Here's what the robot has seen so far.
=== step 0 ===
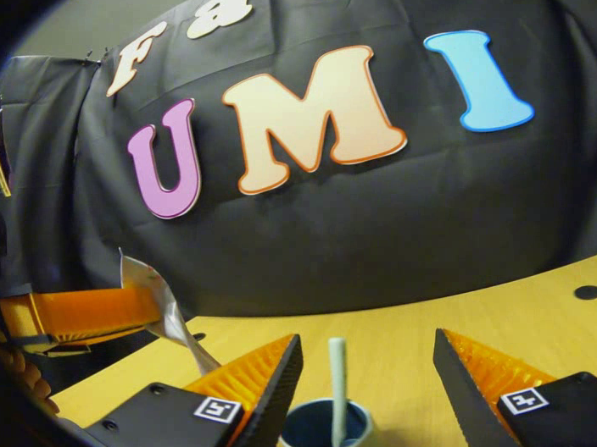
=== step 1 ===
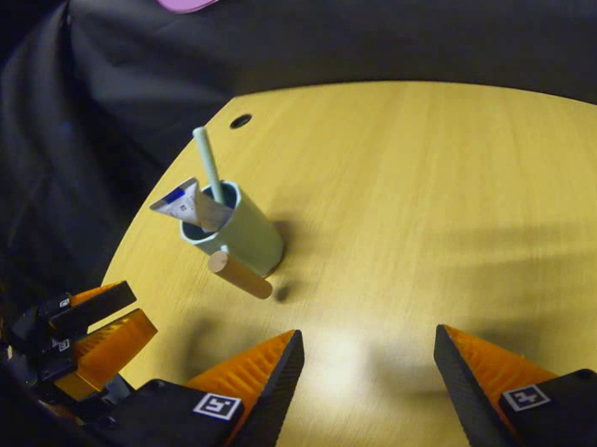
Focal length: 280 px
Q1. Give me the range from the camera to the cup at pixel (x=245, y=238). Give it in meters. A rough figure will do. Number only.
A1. 0.26

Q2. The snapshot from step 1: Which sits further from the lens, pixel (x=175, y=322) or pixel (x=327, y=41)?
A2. pixel (x=327, y=41)

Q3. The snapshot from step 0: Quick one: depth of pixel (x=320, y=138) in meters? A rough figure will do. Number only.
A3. 0.51

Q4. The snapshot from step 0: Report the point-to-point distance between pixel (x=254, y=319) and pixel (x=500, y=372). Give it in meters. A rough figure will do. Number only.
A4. 0.64

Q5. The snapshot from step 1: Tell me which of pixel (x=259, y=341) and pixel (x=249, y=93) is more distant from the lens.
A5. pixel (x=249, y=93)

